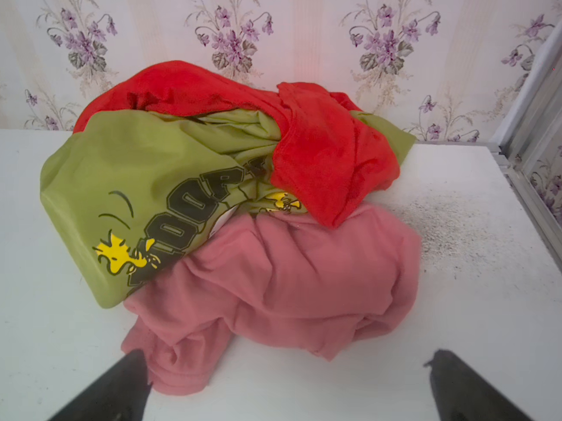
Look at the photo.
Question: which object is farther from the fingertips, the bright red garment at (x=334, y=159) or the fabric at (x=141, y=180)? just the name please.
Answer: The bright red garment.

Question: Does the fabric at (x=141, y=180) appear to the left or to the right of the salmon-pink cloth at (x=291, y=282) in the frame?
Answer: Left.

Question: Would a 60 mm advance of the gripper push its fingertips past the spot where they're even with the salmon-pink cloth at (x=291, y=282)?
Answer: No.

Question: is the fabric at (x=141, y=180) down or up from the salmon-pink cloth at (x=291, y=282) in the frame
Answer: Up.

